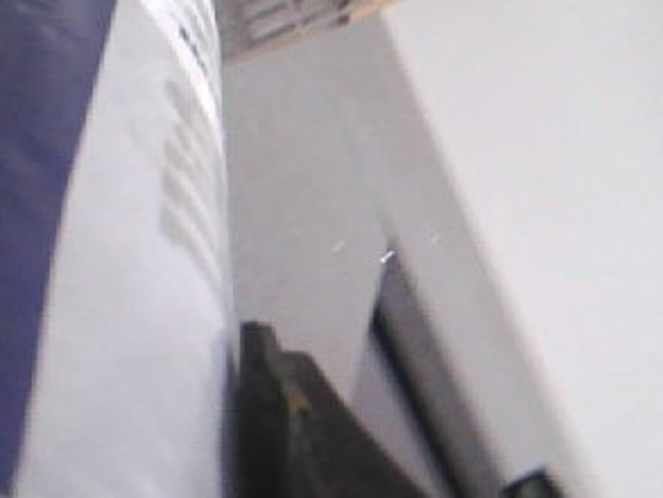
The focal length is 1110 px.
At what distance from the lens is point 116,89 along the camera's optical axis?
0.126m

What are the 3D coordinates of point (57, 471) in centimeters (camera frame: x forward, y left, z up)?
(7.8, 1.9, -1.6)

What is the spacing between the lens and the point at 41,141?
0.106 m

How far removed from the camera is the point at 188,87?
0.151 meters

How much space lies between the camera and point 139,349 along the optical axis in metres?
0.097

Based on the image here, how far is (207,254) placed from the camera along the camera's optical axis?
12.5cm

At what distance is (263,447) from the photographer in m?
0.104

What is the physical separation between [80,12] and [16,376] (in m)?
0.068

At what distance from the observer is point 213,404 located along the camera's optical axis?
10.7cm

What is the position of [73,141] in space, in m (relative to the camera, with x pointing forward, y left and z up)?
(0.110, 0.026, 0.011)

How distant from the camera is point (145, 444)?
8.9cm

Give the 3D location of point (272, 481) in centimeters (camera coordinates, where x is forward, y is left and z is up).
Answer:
(9.8, 0.5, -2.0)

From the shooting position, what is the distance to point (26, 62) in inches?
4.60
